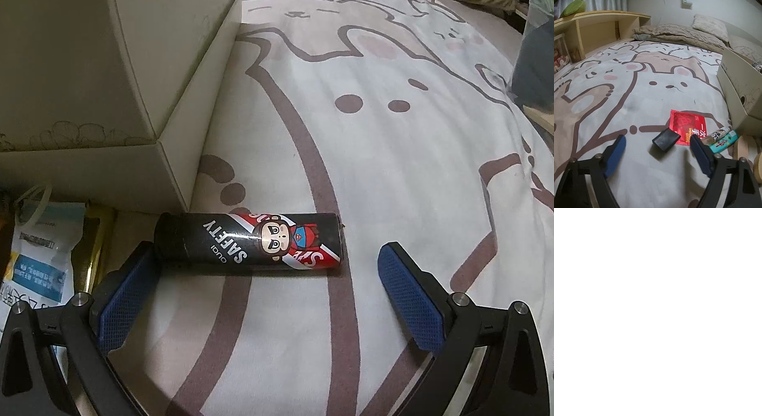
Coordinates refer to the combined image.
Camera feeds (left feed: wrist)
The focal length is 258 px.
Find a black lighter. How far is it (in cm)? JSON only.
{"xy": [252, 244], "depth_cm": 9.8}
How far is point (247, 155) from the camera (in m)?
0.139
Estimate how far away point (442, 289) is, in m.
0.067
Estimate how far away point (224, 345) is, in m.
0.079
